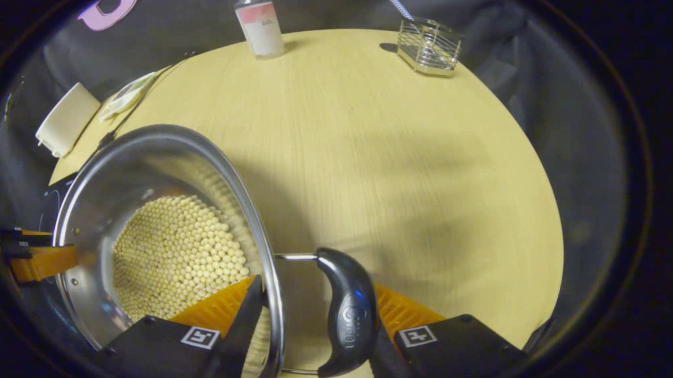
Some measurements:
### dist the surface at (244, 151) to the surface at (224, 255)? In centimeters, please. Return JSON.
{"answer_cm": 11.8}

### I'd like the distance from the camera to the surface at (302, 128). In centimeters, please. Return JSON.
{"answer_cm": 21.1}

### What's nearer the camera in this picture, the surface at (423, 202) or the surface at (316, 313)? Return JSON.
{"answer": "surface at (316, 313)"}

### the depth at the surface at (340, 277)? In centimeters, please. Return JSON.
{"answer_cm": 10.0}

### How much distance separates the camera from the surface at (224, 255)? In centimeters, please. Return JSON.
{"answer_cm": 14.4}

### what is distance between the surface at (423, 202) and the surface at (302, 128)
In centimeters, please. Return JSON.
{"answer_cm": 14.4}

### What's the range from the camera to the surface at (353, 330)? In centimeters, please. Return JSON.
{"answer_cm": 8.1}

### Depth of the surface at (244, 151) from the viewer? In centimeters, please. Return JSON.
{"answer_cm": 19.8}

